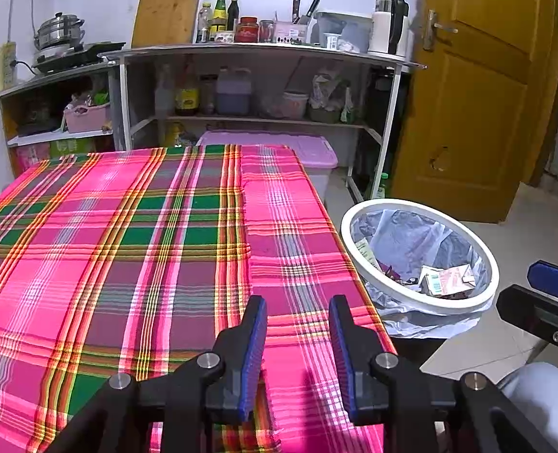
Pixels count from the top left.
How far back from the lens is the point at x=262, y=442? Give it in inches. Roughly 5.7 inches from the viewpoint.
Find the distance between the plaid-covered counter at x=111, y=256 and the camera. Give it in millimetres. Close to 281 millimetres.
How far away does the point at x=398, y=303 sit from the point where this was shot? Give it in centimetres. It's about 29.8 centimetres away.
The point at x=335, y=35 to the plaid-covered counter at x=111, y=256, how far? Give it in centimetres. Roughly 97.6 centimetres in a straight line.
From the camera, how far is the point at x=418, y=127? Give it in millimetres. Around 1122 millimetres.
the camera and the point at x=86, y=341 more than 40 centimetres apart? No.
